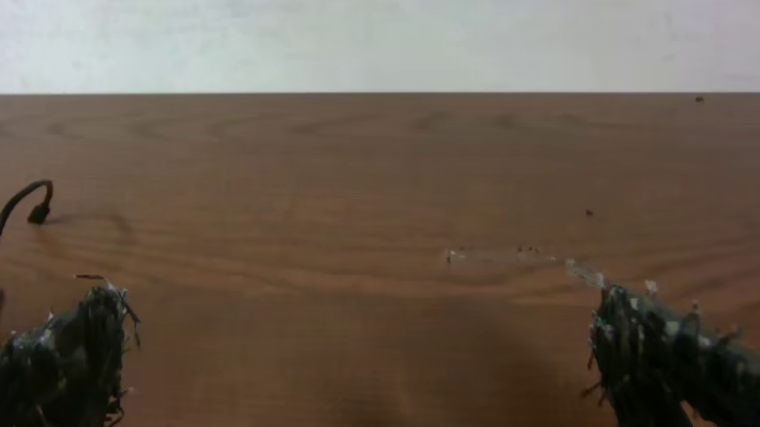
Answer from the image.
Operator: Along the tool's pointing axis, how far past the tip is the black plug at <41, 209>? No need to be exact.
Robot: 29 centimetres.
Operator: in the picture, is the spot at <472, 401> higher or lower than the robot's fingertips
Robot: Lower.
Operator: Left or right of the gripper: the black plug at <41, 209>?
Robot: Left.
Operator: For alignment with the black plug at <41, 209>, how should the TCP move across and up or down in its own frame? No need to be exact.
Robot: Left by 27 centimetres / down by 14 centimetres.
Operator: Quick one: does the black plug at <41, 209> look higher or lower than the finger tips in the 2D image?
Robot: Higher.
